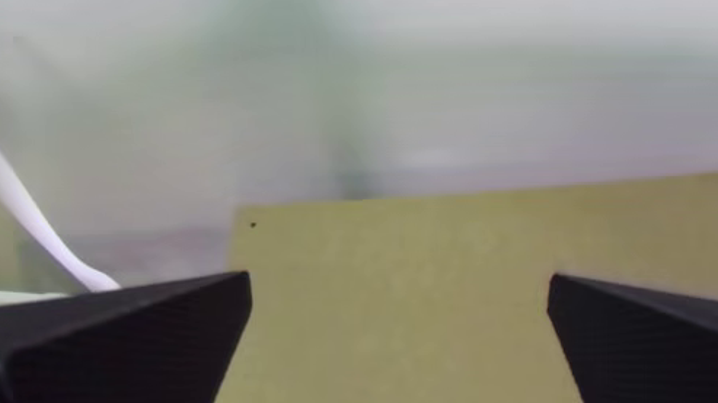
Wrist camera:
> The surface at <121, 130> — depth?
Around 57.7 centimeters.
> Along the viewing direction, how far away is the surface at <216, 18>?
Around 46.8 centimeters.
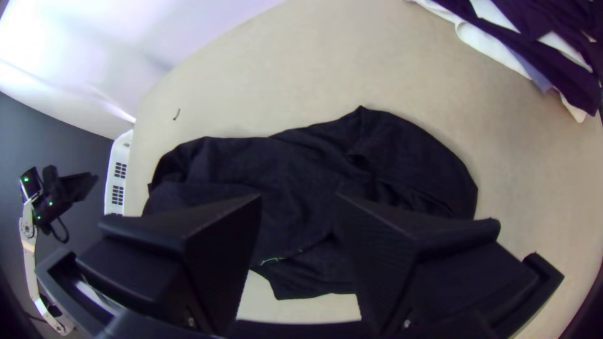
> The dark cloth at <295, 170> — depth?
Around 24.6 centimeters.
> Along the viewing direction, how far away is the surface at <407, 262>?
Around 4.3 centimeters.
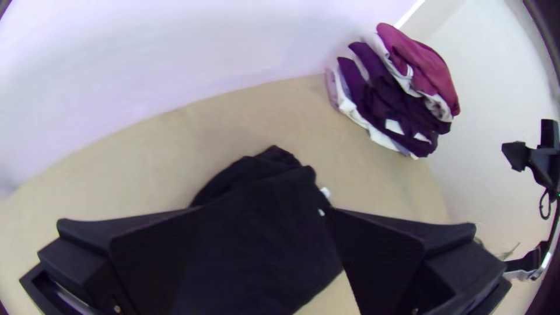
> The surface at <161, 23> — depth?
Around 21.7 centimeters.
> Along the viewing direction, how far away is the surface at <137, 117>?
Around 32.7 centimeters.
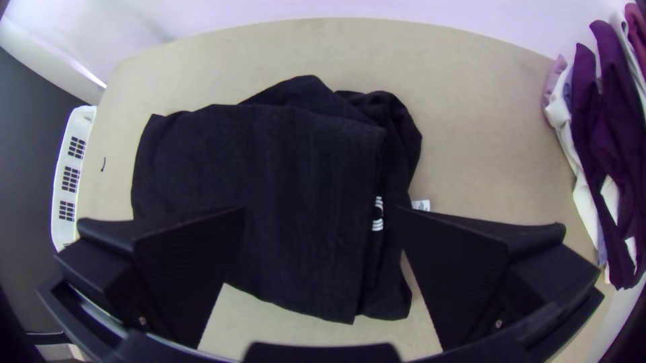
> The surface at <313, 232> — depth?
Around 17.5 centimeters.
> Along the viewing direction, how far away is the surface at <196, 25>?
Around 40.7 centimeters.
